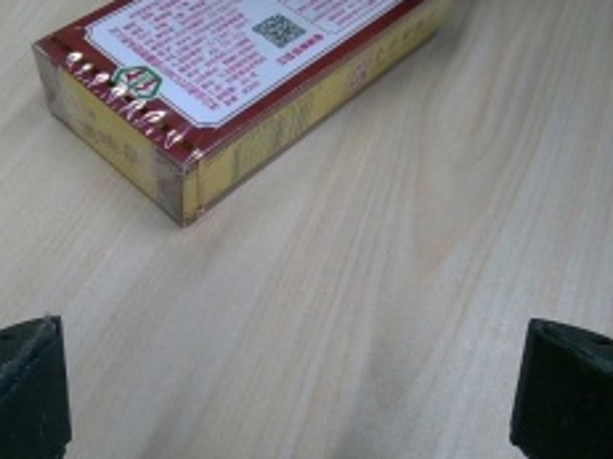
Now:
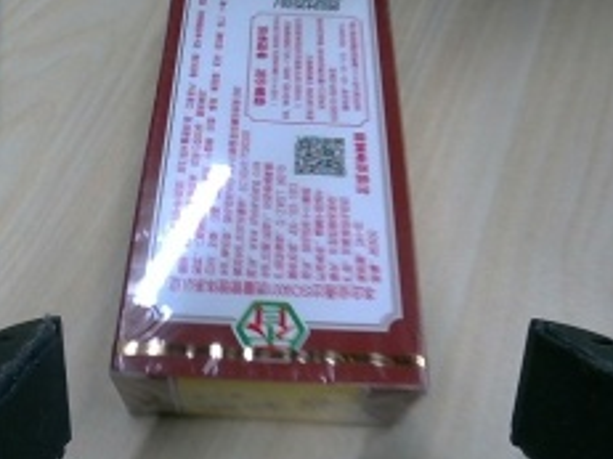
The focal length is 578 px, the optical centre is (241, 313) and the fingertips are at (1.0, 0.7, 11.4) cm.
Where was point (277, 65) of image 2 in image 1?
out of view
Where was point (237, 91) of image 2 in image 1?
out of view
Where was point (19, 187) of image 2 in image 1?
out of view
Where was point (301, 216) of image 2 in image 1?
[226, 48]
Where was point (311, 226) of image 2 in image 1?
[225, 57]
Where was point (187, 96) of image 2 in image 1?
out of view
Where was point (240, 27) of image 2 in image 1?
out of view
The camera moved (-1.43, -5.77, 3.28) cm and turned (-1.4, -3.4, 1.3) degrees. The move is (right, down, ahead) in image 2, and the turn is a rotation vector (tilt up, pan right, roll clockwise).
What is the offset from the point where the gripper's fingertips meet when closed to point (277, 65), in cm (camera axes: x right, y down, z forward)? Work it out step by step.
In image 1: out of view, so can't triangulate
Depth ≈ 14.0 cm
Right of the camera = (x - centre x) · depth / focal length = (277 - 241) · 14.0 / 578 = 0.9 cm
Down from the camera = (y - centre y) · depth / focal length = (65 - 313) · 14.0 / 578 = -6.0 cm
Offset = (right, down, depth) - fingertips = (0.9, -6.0, 14.0) - (1.0, 0.7, 11.4) = (-0.1, -6.7, 2.6) cm
If I closed now, would that point be between the fingertips? no
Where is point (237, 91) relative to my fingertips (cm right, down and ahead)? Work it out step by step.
In image 1: out of view, so can't triangulate
Depth ≈ 13.6 cm
Right of the camera = (x - centre x) · depth / focal length = (237 - 241) · 13.6 / 578 = -0.1 cm
Down from the camera = (y - centre y) · depth / focal length = (91 - 313) · 13.6 / 578 = -5.2 cm
Offset = (right, down, depth) - fingertips = (-0.1, -5.2, 13.6) - (1.0, 0.7, 11.4) = (-1.1, -5.9, 2.2) cm
If I closed now, would that point be between the fingertips? no
